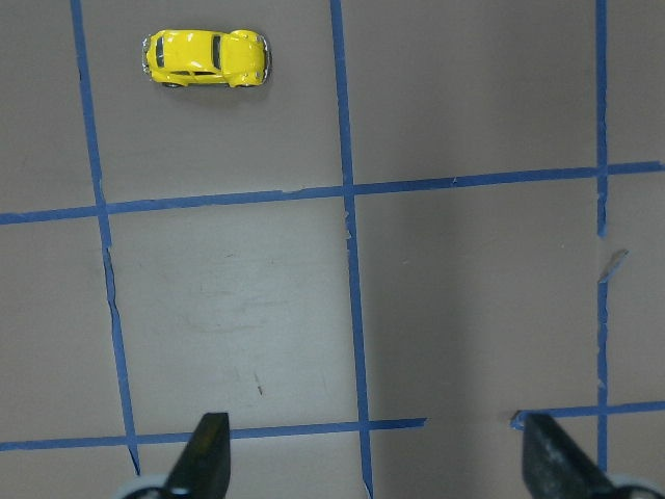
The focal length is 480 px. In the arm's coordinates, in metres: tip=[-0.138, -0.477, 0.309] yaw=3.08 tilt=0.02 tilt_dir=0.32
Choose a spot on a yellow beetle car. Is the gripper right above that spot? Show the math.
Yellow beetle car: pixel (206, 57)
Going straight down, the gripper lands at: (355, 272)
Gap right in the picture ≈ -0.129 m
Gap up in the picture ≈ 0.197 m
Picture right, in the arm's axes = (cos(yaw), sin(yaw)) = (cos(3.08), sin(3.08)) = (-0.998, 0.062)
Picture up, in the arm's axes = (-sin(yaw), cos(yaw)) = (-0.062, -0.998)
Move = gap right · picture right + gap up · picture up = -0.129 · (-0.998, 0.062) + 0.197 · (-0.062, -0.998) = (0.117, -0.205) m
New position = tip + move = (-0.138, -0.477) + (0.117, -0.205) = (-0.021, -0.682) m
Distance to move = √(0.117² + (-0.205)²) = 0.236 m
Lined up (within 0.02 m)? 0.236 ≥ 0.02, so no
